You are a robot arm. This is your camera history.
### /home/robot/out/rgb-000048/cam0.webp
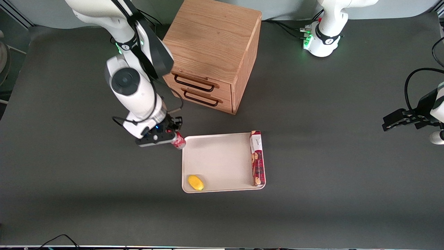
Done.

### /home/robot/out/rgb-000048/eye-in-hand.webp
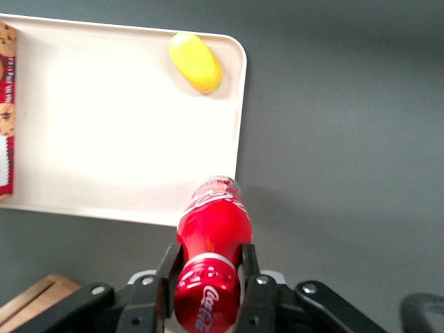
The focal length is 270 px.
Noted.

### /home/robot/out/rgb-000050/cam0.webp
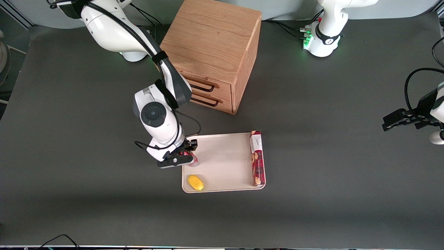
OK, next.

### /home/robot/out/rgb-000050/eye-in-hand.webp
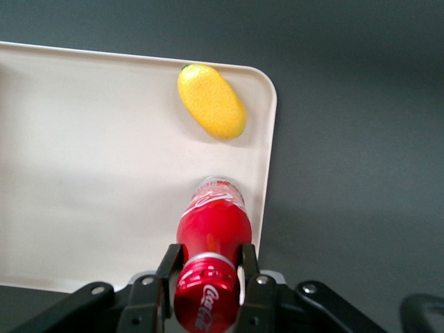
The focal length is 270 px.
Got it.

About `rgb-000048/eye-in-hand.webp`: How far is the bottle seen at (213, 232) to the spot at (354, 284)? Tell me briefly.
Around 35.8 cm, point to point.
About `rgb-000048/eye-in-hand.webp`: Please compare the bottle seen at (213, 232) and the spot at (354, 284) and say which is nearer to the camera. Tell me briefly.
The bottle seen at (213, 232), I think.
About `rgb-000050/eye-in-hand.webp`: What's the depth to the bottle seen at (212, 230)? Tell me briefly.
The bottle seen at (212, 230) sits about 15.4 cm away.
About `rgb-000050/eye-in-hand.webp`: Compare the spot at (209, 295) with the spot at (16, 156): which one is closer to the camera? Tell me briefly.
Going with the spot at (209, 295).
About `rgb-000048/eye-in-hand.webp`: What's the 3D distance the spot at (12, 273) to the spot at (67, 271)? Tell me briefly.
About 8.6 cm, straight-line.
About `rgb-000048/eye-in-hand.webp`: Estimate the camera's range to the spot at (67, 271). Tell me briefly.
The depth is 40.8 cm.
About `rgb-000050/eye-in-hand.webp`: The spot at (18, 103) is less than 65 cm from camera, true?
yes
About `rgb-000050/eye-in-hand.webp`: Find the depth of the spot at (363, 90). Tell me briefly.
29.2 cm, roughly.
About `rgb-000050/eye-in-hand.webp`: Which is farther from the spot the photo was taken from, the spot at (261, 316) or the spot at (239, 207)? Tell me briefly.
Farther: the spot at (239, 207)
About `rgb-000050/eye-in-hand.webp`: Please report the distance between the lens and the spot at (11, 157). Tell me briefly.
30.1 cm.
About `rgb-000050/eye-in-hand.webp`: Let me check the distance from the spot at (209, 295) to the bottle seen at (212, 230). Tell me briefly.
About 4.5 cm, straight-line.
